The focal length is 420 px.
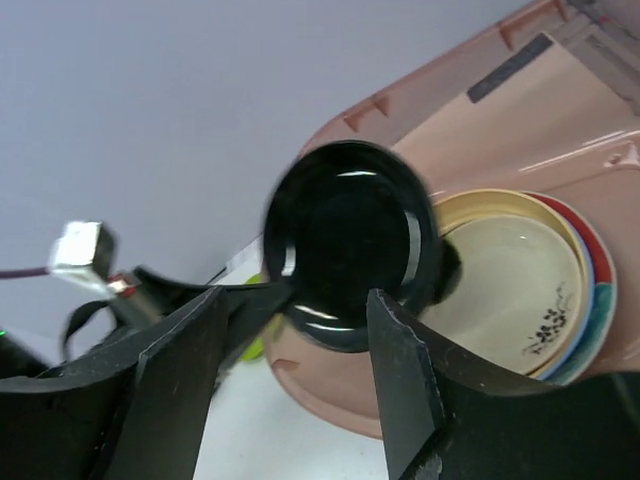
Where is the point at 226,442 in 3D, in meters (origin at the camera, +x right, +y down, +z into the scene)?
(-0.141, 0.304, 0.613)

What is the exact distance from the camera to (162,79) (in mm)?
574

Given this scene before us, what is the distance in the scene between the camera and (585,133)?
425 millimetres

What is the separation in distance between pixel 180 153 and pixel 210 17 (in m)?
0.220

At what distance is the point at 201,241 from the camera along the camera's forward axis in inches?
32.50

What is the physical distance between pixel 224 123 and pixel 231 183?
0.388 ft

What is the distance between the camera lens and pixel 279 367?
360mm

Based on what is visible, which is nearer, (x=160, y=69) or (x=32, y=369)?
(x=32, y=369)

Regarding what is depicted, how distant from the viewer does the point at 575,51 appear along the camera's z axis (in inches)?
18.82

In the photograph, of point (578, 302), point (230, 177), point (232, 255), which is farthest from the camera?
point (232, 255)

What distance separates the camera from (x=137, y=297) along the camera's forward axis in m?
0.292

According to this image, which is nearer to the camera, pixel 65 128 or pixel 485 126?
pixel 485 126

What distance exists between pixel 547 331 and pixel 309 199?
0.697ft

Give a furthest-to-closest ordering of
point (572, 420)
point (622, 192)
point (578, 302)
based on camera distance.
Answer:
point (622, 192), point (578, 302), point (572, 420)

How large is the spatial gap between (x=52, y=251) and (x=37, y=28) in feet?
1.435

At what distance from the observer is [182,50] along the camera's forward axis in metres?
0.549

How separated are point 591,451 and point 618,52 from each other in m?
0.532

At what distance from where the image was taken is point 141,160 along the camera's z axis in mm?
667

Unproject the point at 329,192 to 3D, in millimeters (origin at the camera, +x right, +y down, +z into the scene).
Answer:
(7, -34, 297)

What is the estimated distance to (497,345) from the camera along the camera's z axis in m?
0.356

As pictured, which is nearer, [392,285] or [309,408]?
[392,285]

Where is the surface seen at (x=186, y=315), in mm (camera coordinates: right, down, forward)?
(-35, 20, 109)

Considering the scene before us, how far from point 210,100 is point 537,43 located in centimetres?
44.0
